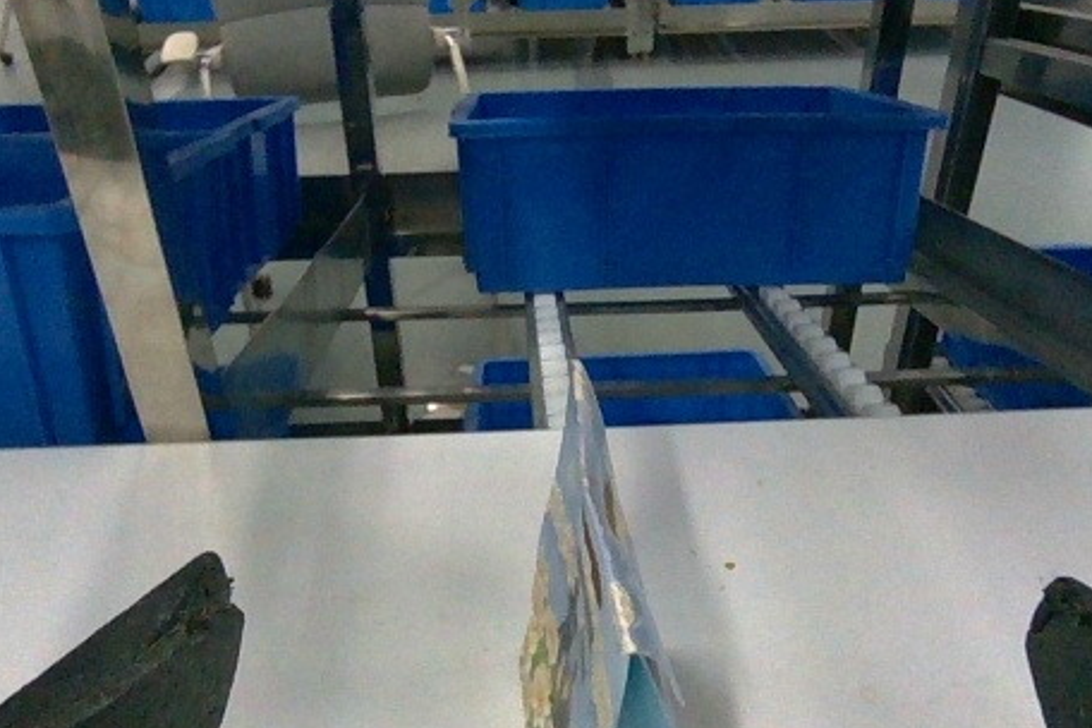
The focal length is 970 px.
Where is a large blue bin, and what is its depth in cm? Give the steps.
Pixel: (762, 185)
Edge pixels: (462, 193), (917, 180)
Size in the image = sqrt((917 - 462)^2 + (193 - 180)^2) = 455 px
True size: about 44.4 cm
Depth = focal length * true size / size in the image = 970 * 44.4 / 455 = 94.7 cm
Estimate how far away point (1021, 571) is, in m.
0.454
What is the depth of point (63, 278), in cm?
57.1
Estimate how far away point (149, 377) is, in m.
0.520
